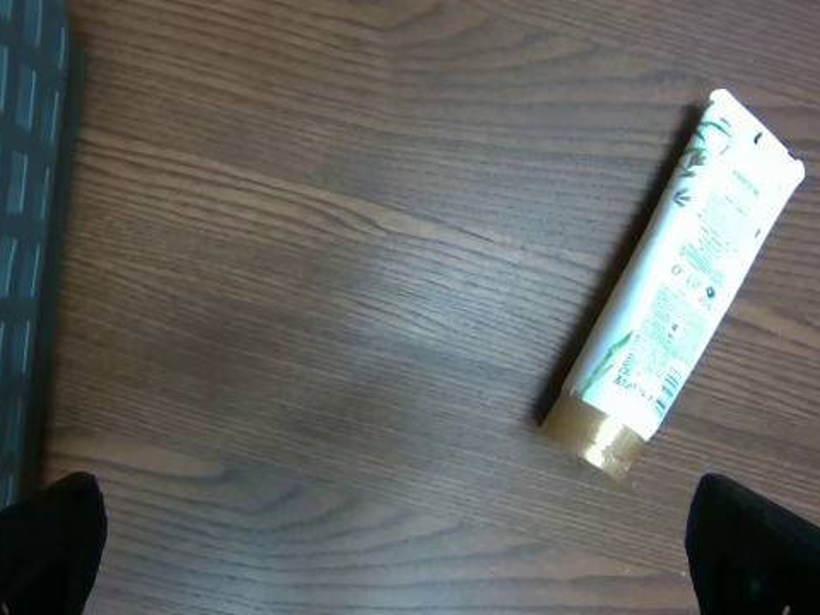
If a lidar swept both from the same distance, which of the gold cap near (x=586, y=433) or the white tube near (x=738, y=176) would it hit with more beams?
the white tube
Rotate the picture so its right edge becomes the top. Is the white tube near (x=738, y=176) now above or below the gold cap near (x=586, y=433)?
above
Where would the white tube near (x=738, y=176) land, top or bottom, once the image is given a quarter-turn clockwise?
bottom
